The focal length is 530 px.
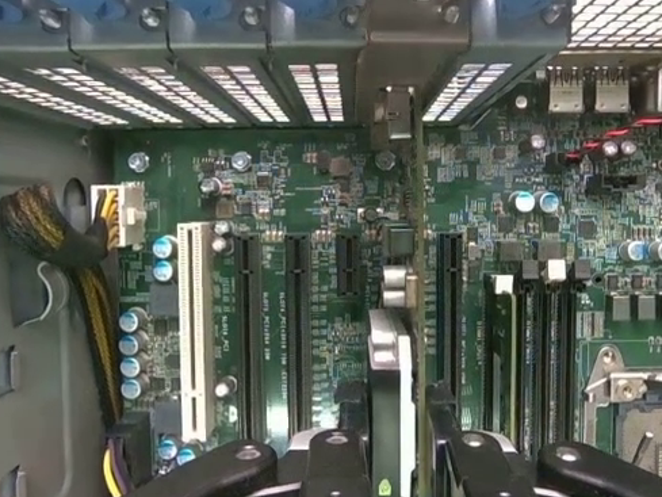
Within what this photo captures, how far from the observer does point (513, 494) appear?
88 mm

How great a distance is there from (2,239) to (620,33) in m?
0.199

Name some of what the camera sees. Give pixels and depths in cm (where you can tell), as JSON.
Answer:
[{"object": "gpu", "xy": [391, 344]}, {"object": "motherboard", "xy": [298, 187], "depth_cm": 21.8}]

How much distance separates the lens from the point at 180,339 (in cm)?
21.4

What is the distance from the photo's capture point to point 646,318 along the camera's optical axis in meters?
0.208

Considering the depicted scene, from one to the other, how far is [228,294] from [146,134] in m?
0.073

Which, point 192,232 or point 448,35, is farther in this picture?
point 192,232

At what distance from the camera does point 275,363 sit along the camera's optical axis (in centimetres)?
22.2

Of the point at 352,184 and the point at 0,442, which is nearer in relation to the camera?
the point at 0,442

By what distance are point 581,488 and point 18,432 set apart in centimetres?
16.5

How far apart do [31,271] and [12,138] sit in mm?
42

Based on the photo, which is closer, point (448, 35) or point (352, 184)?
point (448, 35)

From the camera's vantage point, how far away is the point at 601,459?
0.099 meters

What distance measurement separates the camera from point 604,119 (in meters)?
0.207

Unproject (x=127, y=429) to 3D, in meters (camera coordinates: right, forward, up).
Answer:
(-0.079, 0.214, -0.070)

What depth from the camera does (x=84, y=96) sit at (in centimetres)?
15.3

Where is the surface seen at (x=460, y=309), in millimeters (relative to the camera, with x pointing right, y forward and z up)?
(53, 215, -25)

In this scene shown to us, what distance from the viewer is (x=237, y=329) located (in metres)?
0.221
